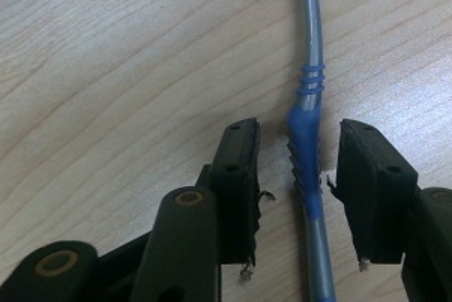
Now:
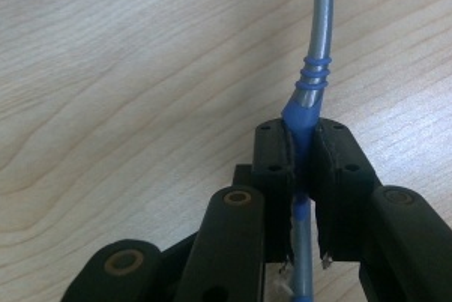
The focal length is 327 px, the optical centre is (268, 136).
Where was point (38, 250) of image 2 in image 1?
out of view
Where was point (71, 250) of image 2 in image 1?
[15, 261]
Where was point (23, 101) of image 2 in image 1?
out of view
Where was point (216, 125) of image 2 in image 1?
[163, 126]
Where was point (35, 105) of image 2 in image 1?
out of view
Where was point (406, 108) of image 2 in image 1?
[377, 104]
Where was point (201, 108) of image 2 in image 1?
[145, 108]
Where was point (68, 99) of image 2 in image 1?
out of view
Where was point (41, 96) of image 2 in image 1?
out of view
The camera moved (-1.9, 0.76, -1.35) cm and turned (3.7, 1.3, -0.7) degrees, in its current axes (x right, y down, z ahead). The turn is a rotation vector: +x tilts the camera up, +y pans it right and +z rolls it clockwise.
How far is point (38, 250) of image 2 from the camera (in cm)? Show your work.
Same point in image 1: out of view, so can't triangulate
Estimated depth: about 12.7 cm
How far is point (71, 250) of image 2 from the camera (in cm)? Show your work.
Same point in image 1: (15, 261)
Lens distortion: small
Without the rotation = (15, 261) rotated by (-3.7, -1.3, 0.7) degrees = (-6, 285)
Disparity in x = -6 - 71 = -77 px
Pixels from centre = -6 - 268 = -274 px
Depth = (focal length * move right - pixels from centre * move ahead) / disparity = (327 * (-1.9) - (-274) * (-1.35)) / (-77) = (-621.3 - 369.9) / (-77) = -991.2 / (-77) = 12.9 cm
